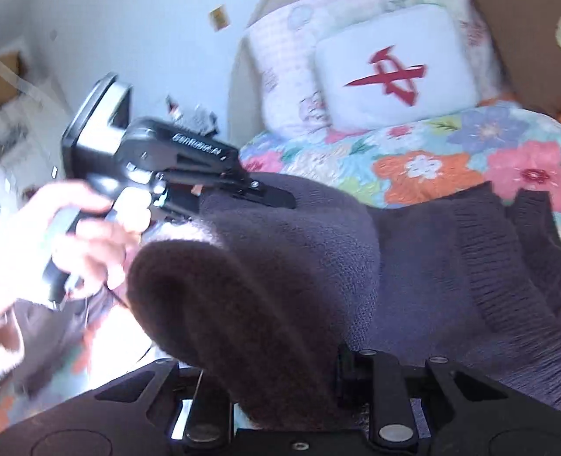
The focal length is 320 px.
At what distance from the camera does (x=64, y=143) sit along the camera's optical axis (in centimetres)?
19.8

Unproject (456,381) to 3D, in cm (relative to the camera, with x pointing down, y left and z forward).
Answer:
(4.1, -4.9, 7.3)

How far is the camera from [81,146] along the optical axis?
202 millimetres

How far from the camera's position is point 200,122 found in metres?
1.385

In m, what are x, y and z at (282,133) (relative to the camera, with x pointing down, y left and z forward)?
(-0.256, -0.004, 0.853)

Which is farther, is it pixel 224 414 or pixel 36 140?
pixel 36 140

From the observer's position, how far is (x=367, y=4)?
597 mm

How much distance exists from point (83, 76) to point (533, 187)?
8.158ft

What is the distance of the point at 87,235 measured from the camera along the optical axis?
0.204m

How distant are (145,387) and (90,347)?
48.6 centimetres

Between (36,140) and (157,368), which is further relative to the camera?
(36,140)

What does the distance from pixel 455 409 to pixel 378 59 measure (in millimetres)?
671

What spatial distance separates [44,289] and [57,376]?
375 millimetres

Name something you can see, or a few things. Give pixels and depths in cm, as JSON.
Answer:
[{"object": "floral quilt", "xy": [534, 167], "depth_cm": 36.0}]

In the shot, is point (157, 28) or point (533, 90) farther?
point (157, 28)

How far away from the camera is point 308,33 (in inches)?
28.34

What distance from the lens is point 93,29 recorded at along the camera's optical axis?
1.462 meters

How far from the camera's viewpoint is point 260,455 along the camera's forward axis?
48 mm
